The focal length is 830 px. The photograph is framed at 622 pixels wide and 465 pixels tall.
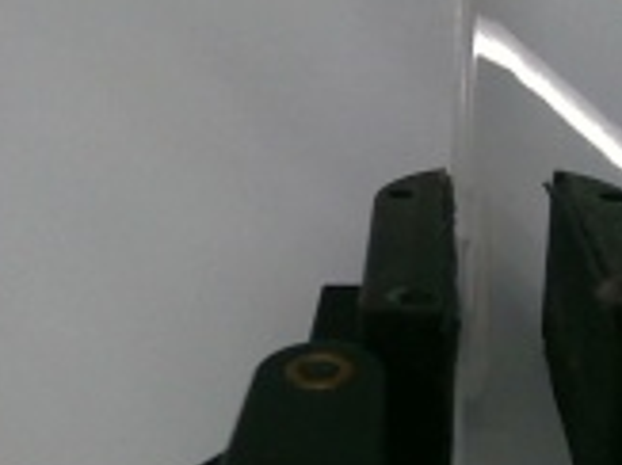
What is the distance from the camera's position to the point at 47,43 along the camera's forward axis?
143 mm

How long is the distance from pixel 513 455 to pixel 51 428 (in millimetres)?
64

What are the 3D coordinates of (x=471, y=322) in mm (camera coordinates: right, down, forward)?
(20, 11, 103)

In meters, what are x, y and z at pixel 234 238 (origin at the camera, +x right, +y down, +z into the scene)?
(-0.011, 0.001, 0.127)

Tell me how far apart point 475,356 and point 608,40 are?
59mm

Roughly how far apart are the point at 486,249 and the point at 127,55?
0.070 m

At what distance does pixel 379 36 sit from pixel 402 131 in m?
0.018

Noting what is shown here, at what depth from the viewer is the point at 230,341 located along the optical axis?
0.122 meters

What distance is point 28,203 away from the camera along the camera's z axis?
134mm

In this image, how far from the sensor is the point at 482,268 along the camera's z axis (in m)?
0.103

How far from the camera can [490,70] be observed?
0.427 feet

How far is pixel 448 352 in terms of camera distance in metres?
0.073

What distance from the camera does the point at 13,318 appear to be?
128 millimetres

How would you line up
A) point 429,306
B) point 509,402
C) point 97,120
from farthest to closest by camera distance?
point 97,120, point 509,402, point 429,306

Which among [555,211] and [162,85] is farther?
[162,85]

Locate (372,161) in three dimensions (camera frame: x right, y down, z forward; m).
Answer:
(0.010, -0.011, 0.128)

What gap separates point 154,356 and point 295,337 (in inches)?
0.80

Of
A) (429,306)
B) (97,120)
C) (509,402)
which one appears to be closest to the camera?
(429,306)

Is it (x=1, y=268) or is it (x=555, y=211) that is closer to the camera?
(x=555, y=211)

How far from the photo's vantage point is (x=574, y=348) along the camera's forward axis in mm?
82

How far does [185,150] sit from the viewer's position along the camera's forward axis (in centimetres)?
13.3

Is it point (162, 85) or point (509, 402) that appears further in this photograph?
point (162, 85)
